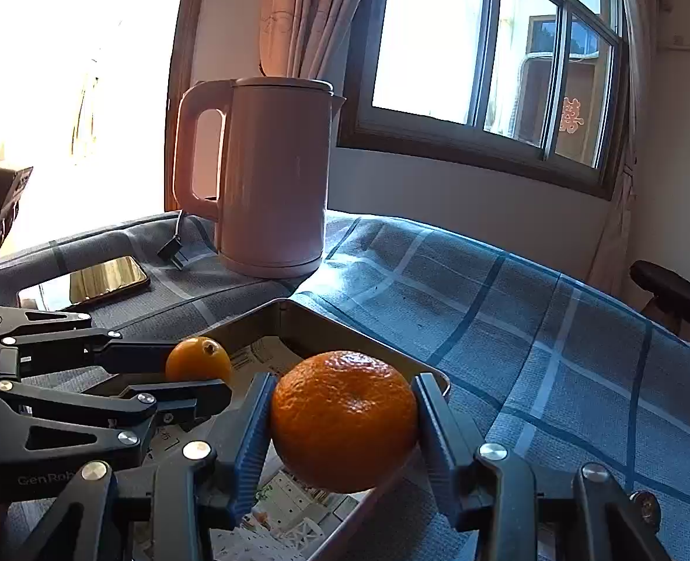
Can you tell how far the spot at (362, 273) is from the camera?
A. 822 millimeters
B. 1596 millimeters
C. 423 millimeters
C.
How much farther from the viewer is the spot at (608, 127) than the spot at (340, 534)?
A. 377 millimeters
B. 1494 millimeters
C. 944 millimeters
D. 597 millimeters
B.
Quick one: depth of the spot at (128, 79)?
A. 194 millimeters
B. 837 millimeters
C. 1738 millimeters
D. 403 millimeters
B.
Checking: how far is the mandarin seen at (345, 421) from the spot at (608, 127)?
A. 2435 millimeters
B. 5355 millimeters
A.
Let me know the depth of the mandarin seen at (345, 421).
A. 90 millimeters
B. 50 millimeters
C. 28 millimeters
A.
